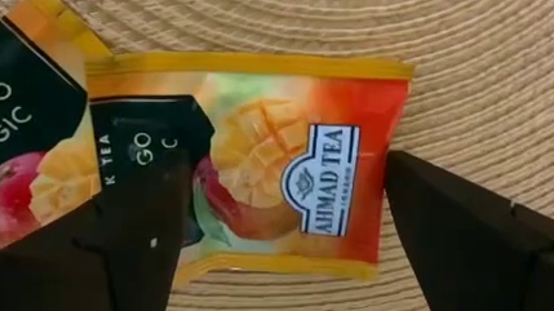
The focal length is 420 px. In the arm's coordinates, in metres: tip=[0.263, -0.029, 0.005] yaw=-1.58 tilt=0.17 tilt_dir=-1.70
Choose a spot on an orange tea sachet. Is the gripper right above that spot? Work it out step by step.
Orange tea sachet: at (282, 120)
Where the gripper would land: (291, 167)
Offset right in the picture ~ -0.003 m
Offset up in the picture ~ 0.014 m
Picture right, in the arm's axes = (cos(yaw), sin(yaw)) = (cos(-1.58), sin(-1.58)) = (-0.009, -1.000)
Picture up, in the arm's axes = (-sin(yaw), cos(yaw)) = (1.000, -0.009)
Move = offset right * picture right + offset up * picture up = -0.003 * (-0.009, -1.000) + 0.014 * (1.000, -0.009) = (0.014, 0.003) m
Goal = tip + move = (0.263, -0.029) + (0.014, 0.003) = (0.277, -0.026) m
Distance to move = sqrt(0.014**2 + 0.003**2) = 0.014 m
Lined up (within 0.02 m)? 0.014 < 0.02, so yes
